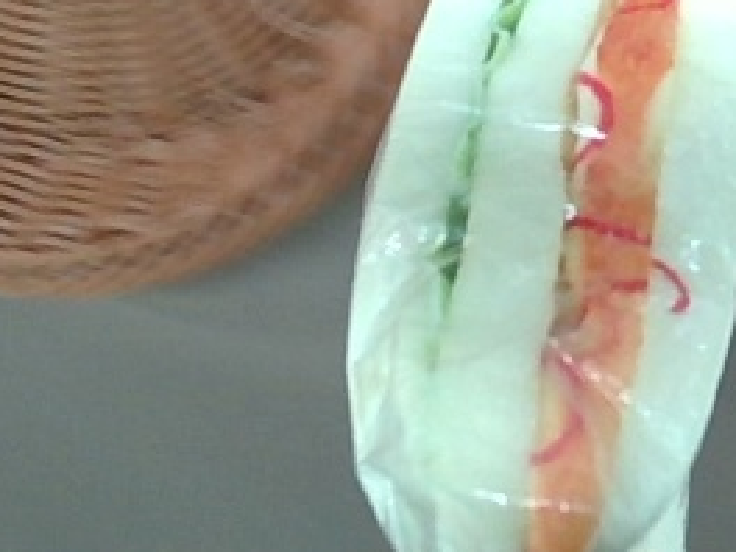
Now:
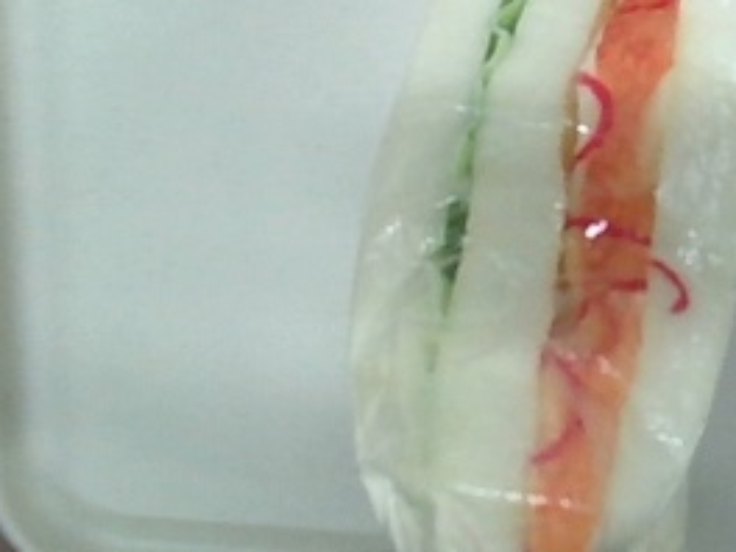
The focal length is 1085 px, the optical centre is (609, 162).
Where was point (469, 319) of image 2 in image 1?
moved
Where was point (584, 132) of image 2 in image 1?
moved
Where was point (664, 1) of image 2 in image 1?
moved
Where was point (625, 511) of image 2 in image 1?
moved
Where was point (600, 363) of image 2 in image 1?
moved
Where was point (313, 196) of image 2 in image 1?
out of view
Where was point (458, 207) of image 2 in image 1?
moved
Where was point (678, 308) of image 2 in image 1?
moved
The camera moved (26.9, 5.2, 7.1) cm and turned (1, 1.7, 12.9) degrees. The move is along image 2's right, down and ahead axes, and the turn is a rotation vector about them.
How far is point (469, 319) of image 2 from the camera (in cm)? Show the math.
Same point in image 1: it moved, so can't triangulate
Depth by eye ≈ 12.8 cm
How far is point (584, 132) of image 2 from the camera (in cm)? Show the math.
Same point in image 1: it moved, so can't triangulate
Depth by eye ≈ 14.1 cm
